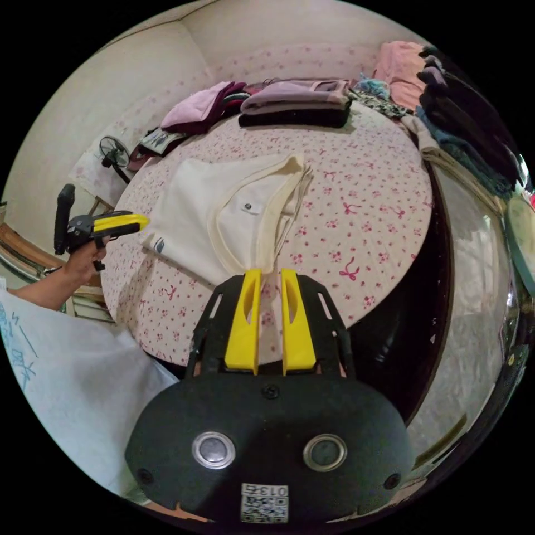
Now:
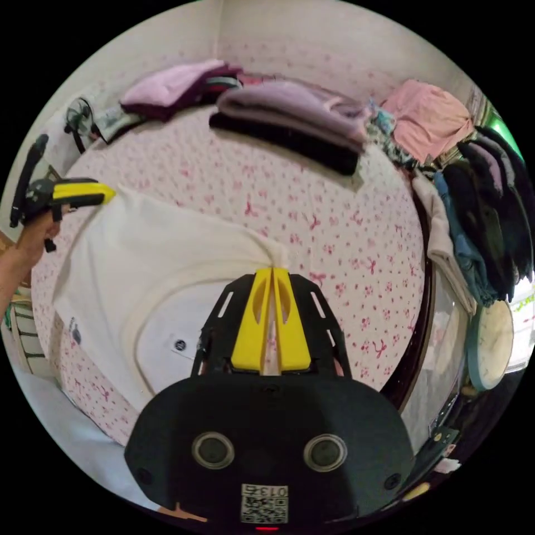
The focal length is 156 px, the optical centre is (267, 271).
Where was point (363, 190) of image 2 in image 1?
[355, 132]
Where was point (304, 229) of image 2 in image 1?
[315, 155]
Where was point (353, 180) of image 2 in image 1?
[346, 128]
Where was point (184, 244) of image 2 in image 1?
[245, 172]
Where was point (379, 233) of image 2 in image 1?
[373, 150]
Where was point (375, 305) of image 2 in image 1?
[381, 184]
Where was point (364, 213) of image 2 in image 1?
[358, 142]
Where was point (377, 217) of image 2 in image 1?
[369, 143]
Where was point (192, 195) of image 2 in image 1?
[244, 158]
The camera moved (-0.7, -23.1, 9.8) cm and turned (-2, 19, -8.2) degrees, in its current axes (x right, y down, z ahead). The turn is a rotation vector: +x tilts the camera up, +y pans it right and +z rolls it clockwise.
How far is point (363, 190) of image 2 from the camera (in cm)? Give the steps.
In image 1: (355, 132)
Lens distortion: too large to triangulate
Depth by eye ~ 31.2 cm
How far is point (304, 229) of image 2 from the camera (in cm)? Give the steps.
In image 1: (315, 155)
Lens distortion: too large to triangulate
Depth by eye ~ 25.4 cm
